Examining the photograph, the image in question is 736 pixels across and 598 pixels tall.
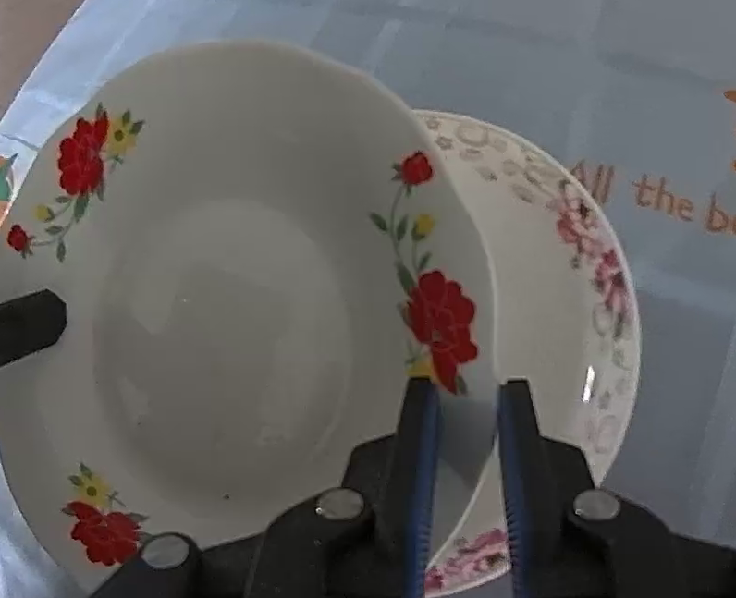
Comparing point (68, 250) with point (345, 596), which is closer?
point (345, 596)

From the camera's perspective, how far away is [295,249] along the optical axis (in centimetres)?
16.4

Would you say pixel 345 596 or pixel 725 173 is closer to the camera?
pixel 345 596

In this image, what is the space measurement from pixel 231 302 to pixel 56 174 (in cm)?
7.8

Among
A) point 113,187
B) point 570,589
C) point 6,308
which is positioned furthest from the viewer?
point 113,187

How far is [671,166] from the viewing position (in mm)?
208

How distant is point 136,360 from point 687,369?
0.20 meters

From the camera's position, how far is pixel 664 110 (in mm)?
216

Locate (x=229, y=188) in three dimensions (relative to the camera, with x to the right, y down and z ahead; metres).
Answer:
(-0.043, -0.033, 0.170)

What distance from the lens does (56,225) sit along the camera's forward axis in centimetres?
17.4

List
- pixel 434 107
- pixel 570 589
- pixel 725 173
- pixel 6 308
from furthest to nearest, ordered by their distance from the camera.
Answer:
pixel 434 107, pixel 725 173, pixel 6 308, pixel 570 589

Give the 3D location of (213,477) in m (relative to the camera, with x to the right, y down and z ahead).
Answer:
(-0.049, 0.055, 0.166)

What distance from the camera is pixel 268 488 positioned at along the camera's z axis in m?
0.16

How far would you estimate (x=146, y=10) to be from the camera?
0.35 meters

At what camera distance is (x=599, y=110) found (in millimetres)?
226

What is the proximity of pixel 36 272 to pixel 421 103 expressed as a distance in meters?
0.18

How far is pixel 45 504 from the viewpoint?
0.16 m

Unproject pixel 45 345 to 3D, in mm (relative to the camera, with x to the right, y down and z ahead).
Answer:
(-109, 17, 168)

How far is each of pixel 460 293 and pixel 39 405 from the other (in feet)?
0.49

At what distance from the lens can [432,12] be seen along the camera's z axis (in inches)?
10.67

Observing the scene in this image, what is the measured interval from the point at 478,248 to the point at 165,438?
118 mm

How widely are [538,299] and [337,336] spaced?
7.3 centimetres

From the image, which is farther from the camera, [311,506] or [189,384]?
[189,384]
